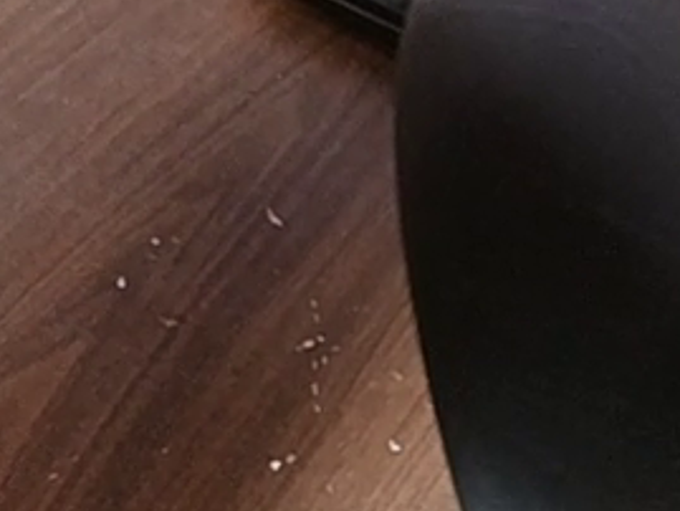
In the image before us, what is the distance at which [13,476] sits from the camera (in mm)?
275

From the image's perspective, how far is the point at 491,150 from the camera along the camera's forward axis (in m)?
0.084

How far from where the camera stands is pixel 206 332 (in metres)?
0.315

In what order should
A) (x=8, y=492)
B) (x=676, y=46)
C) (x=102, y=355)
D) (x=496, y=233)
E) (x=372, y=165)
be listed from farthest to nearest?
(x=372, y=165) → (x=102, y=355) → (x=8, y=492) → (x=496, y=233) → (x=676, y=46)

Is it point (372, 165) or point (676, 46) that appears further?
point (372, 165)

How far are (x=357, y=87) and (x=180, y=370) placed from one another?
15.8 centimetres

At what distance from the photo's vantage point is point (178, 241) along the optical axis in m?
0.331

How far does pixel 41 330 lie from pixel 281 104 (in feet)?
0.471

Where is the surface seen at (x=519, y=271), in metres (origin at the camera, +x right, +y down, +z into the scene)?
(0.019, 0.002, 0.087)

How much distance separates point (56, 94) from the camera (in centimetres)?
35.7

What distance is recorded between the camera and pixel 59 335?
304mm

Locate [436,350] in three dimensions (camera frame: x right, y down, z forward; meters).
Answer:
(0.013, 0.013, 0.113)

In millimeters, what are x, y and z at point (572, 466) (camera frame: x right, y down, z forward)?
(26, 24, 90)

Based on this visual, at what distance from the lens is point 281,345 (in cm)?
31.7

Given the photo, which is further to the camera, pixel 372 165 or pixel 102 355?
pixel 372 165

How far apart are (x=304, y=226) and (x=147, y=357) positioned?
3.31 inches

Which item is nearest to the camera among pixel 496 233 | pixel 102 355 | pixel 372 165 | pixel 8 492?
pixel 496 233

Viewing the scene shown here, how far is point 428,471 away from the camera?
30.2 centimetres

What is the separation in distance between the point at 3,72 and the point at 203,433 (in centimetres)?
18.6

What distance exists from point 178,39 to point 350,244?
5.12 inches

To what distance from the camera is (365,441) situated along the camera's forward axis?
0.304 m

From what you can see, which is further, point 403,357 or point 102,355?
point 403,357

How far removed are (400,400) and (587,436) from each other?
0.760ft
